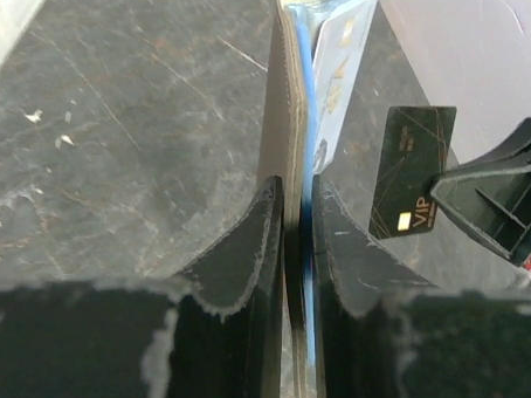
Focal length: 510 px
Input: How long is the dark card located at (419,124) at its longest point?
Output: 8.2cm
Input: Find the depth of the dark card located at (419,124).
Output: 29.9cm
